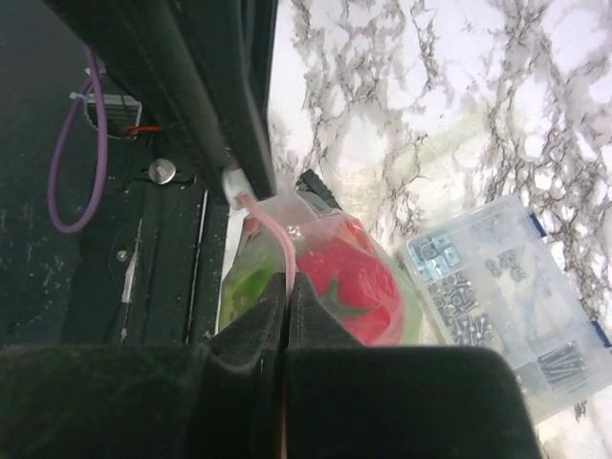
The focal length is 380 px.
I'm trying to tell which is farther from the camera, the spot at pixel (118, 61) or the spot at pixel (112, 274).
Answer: The spot at pixel (112, 274)
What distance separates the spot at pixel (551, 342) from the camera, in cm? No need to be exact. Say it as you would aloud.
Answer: Thirty-eight centimetres
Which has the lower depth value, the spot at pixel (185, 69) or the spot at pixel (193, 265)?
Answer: The spot at pixel (185, 69)
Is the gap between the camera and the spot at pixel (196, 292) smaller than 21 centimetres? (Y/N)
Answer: N
